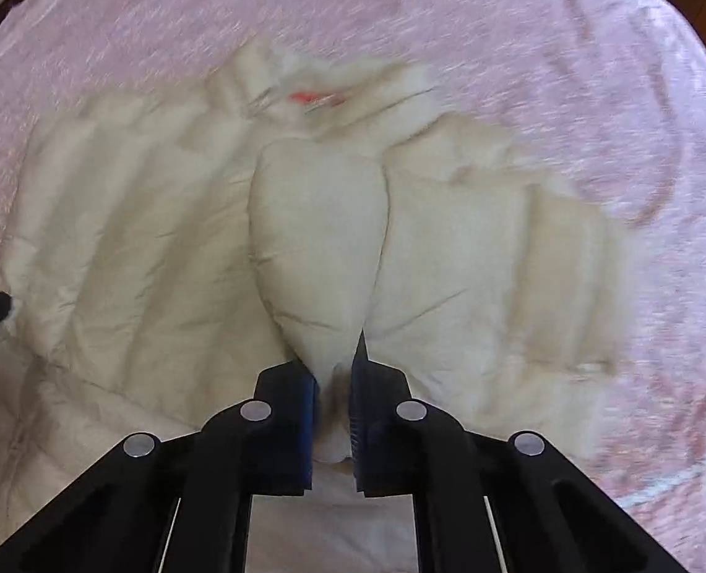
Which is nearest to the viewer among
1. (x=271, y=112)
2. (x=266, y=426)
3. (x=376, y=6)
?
(x=266, y=426)

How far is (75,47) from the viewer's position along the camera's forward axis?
1.132ft

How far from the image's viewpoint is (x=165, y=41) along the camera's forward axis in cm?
34.2

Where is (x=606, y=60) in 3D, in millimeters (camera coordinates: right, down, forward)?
(368, -304, 393)

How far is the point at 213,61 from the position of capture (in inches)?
12.27

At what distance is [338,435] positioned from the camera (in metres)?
0.109

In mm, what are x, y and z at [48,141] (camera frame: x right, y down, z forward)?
(-230, -105, 213)

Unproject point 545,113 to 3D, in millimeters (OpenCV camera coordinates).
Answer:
(200, -170, 334)

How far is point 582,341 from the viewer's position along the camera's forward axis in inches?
6.54

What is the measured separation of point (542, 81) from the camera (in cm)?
35.3

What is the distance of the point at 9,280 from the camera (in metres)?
0.194

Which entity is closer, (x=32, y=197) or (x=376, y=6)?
(x=32, y=197)

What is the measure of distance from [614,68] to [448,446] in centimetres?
57.8

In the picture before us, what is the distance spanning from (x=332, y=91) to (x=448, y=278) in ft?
0.614

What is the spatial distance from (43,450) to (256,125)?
0.909 ft

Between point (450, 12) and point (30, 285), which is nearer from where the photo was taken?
point (30, 285)

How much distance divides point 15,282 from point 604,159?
0.514 m

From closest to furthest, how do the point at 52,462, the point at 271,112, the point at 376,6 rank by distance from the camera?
1. the point at 52,462
2. the point at 271,112
3. the point at 376,6

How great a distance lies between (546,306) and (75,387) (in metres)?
0.277

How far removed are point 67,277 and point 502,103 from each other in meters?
0.399

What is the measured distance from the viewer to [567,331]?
16.7 cm

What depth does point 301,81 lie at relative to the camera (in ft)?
0.902

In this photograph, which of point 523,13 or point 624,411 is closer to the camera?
point 624,411
